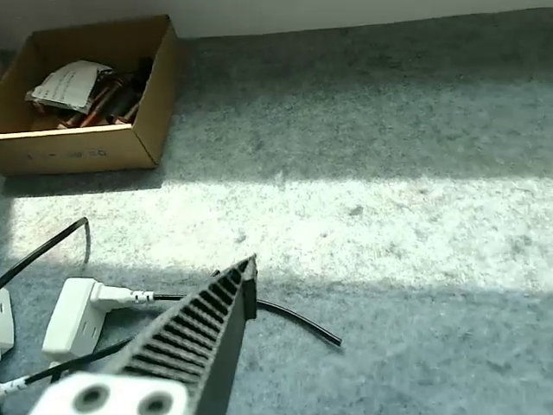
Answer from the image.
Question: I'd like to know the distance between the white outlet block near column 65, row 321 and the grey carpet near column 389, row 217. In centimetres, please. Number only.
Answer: 22.1

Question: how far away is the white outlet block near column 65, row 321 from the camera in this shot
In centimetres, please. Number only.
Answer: 24.1

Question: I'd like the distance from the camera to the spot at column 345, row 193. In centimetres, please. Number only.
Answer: 29.2

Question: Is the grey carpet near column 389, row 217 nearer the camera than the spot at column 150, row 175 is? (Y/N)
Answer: Y

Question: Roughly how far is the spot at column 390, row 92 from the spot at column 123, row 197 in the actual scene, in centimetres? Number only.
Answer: 24.5

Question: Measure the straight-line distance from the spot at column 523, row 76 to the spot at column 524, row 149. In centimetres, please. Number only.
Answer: 8.3

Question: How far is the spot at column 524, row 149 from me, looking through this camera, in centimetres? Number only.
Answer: 29.0

